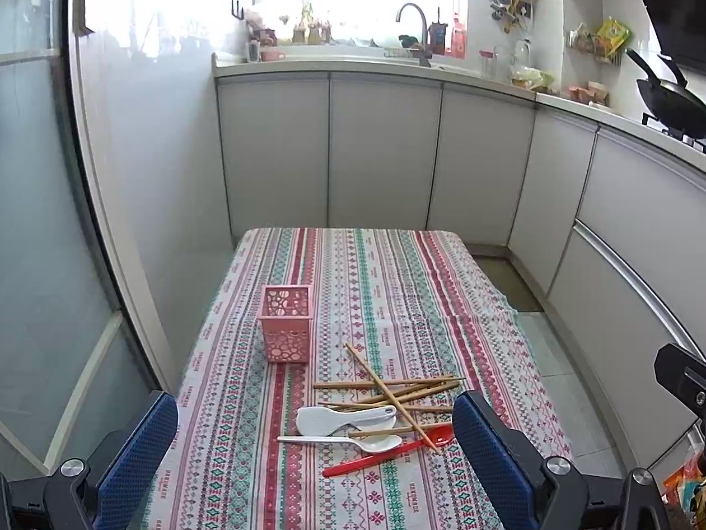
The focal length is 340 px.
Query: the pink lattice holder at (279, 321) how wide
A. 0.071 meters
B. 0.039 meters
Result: A. 0.071 meters
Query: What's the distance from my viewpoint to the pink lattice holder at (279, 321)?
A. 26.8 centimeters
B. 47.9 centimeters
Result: B. 47.9 centimeters
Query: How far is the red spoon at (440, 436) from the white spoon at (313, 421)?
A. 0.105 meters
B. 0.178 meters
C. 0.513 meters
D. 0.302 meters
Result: B. 0.178 meters
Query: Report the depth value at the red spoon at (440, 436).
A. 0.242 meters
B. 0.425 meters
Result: B. 0.425 meters
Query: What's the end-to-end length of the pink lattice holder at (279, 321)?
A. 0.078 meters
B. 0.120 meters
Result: B. 0.120 meters
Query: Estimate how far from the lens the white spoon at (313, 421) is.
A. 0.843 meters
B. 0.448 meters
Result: B. 0.448 meters
